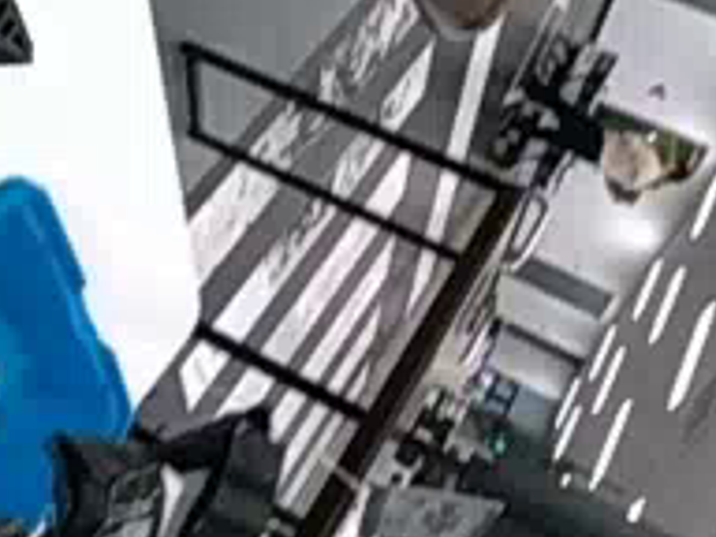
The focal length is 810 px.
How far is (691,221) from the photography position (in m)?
8.986

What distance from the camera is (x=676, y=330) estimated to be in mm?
8287

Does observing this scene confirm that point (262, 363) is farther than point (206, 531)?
Yes

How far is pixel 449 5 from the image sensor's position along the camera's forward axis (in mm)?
1729

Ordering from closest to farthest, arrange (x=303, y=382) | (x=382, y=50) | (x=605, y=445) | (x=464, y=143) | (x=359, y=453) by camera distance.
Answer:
1. (x=359, y=453)
2. (x=303, y=382)
3. (x=382, y=50)
4. (x=464, y=143)
5. (x=605, y=445)

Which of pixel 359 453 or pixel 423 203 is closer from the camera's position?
pixel 359 453

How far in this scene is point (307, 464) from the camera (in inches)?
226.87

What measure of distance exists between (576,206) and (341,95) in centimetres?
641.8

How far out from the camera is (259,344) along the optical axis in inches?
152.63

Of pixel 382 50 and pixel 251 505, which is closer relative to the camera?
pixel 251 505

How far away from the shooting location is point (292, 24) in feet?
8.679

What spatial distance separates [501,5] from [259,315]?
2.207 m

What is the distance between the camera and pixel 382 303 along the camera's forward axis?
247.63 inches

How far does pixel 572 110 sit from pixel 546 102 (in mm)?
264

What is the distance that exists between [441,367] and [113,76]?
1.230 m

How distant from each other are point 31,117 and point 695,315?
8344 mm

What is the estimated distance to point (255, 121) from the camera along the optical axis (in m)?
2.705

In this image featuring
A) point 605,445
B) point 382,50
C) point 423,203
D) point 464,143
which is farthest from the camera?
point 605,445

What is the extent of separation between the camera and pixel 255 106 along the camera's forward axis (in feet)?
8.682

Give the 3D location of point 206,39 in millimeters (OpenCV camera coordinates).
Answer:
(-413, -623, 2192)

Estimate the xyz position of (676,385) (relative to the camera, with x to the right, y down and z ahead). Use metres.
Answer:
(2.875, 1.071, 7.401)

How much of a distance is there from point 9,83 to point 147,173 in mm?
199

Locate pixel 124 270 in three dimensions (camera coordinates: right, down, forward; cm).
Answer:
(-20.4, 0.2, 69.7)
